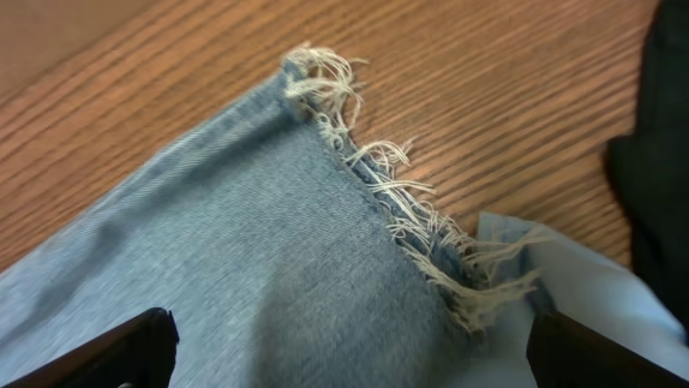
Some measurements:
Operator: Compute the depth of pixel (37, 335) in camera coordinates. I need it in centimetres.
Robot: 17.5
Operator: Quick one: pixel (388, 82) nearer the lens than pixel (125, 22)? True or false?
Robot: True
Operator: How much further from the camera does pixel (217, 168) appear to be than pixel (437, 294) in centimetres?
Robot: 3.0
